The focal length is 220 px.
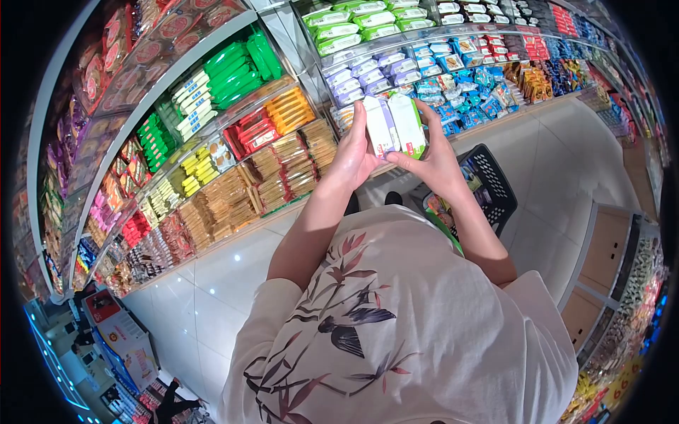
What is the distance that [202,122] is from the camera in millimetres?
365

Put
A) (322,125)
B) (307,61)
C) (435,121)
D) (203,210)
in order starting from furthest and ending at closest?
(203,210) → (322,125) → (307,61) → (435,121)

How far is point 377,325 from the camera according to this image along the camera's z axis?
0.574ft

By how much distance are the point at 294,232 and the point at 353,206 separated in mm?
1063

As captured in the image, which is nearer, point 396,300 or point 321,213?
point 396,300

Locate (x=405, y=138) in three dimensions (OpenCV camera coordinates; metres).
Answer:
(0.081, -0.109, 0.283)

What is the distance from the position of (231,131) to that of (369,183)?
880mm

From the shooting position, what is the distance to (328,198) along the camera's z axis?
0.318 meters

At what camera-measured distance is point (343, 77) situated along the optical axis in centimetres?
59.0

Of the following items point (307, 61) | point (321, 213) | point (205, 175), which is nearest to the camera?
point (321, 213)

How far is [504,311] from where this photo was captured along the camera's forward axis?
156mm

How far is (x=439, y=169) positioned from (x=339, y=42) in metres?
0.340

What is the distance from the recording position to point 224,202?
846mm

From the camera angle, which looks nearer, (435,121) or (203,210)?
(435,121)

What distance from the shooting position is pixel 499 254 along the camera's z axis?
29.0 cm

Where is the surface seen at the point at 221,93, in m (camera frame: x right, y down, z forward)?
(-0.264, -0.257, 0.344)

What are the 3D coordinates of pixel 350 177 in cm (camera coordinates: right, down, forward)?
(0.4, -5.7, 31.3)

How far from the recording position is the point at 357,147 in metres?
0.292

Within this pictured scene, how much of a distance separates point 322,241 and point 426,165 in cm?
19.5

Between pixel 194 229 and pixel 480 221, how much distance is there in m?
1.119

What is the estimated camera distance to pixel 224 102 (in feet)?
1.159

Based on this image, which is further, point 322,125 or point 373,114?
point 322,125

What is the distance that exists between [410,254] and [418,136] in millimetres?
161
